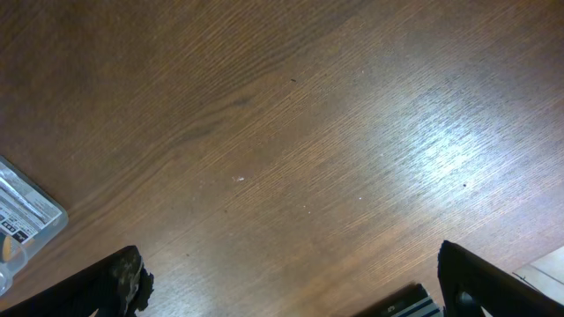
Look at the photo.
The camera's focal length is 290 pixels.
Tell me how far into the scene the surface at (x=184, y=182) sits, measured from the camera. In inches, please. Around 12.2 in
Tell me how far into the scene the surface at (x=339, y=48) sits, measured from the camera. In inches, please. Around 10.4 in
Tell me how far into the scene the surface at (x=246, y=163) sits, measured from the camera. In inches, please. Around 11.9 in
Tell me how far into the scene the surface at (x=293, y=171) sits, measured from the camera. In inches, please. Around 12.1 in
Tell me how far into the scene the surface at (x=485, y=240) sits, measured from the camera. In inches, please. Around 13.6 in
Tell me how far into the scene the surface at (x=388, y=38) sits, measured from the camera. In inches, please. Around 10.3 in
